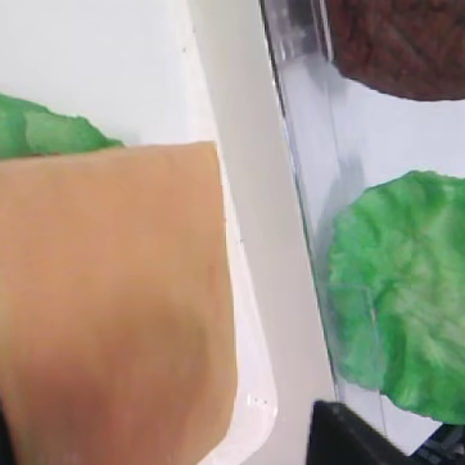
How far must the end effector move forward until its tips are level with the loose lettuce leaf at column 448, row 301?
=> Estimated 134 millimeters.
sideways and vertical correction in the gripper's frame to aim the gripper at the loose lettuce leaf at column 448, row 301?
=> The gripper should go 118 millimeters right and 32 millimeters down.
